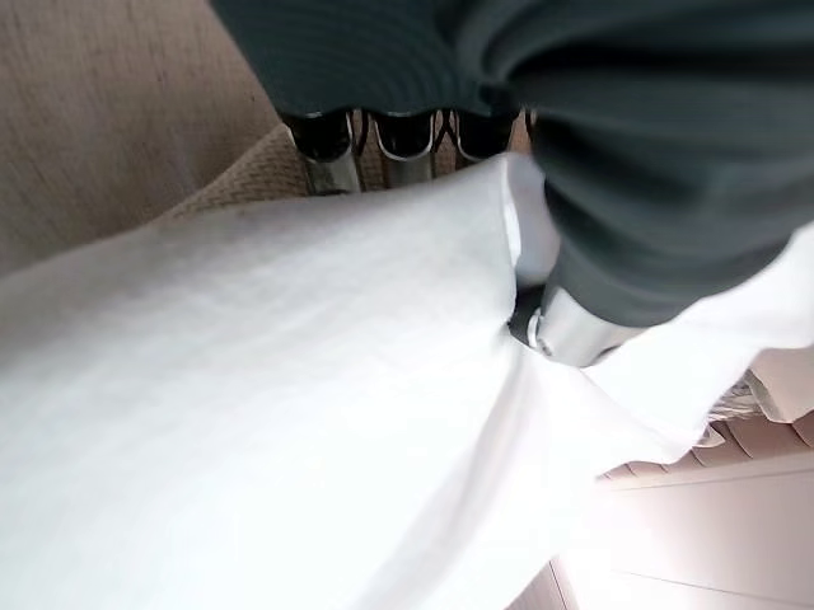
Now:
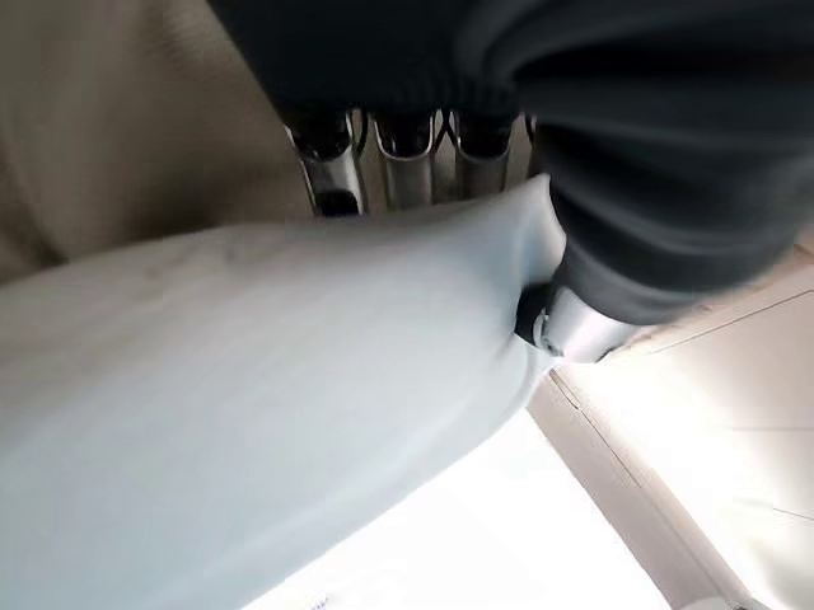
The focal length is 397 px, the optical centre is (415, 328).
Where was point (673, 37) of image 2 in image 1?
on the gripper
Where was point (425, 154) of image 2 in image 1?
on the gripper
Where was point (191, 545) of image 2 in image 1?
out of view
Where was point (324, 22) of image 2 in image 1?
on the gripper
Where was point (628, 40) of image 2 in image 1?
on the gripper
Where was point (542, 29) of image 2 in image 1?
on the gripper
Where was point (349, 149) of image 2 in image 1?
on the gripper
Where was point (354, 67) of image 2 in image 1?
on the gripper
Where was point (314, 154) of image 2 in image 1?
on the gripper
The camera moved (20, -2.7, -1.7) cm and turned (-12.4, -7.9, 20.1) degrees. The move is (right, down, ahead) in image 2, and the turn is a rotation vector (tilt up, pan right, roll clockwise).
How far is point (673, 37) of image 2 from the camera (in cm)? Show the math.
Same point in image 1: it moves with the camera, so can't triangulate
Depth: about 4.8 cm
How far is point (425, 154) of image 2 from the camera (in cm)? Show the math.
Same point in image 1: it moves with the camera, so can't triangulate
Depth: about 12.5 cm
